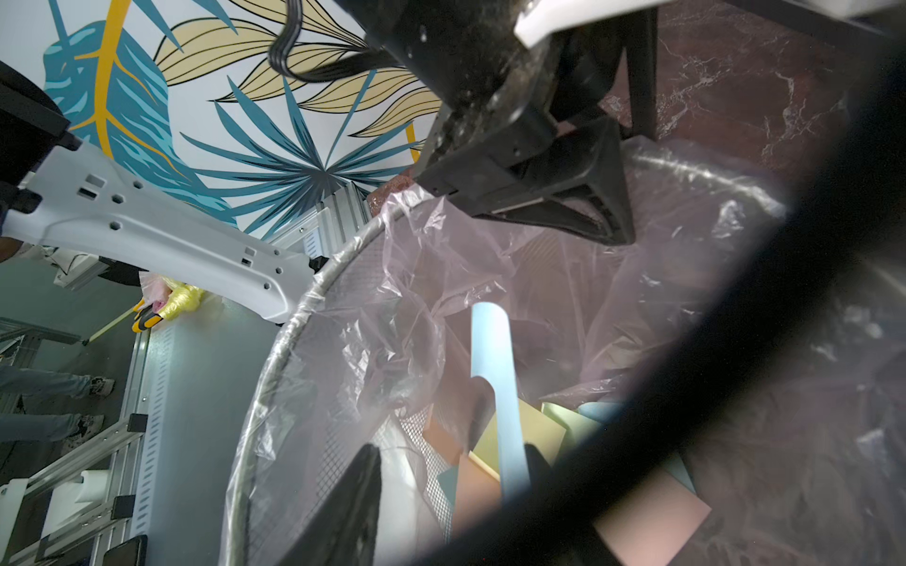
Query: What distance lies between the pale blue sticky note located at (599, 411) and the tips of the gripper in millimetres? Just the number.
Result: 190
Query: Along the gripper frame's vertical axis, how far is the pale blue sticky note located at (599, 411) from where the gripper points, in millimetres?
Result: 103 down
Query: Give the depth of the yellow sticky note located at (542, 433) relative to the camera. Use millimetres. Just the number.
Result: 255
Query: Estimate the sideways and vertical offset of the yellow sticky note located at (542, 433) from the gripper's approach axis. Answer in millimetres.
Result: 77 right, then 130 down
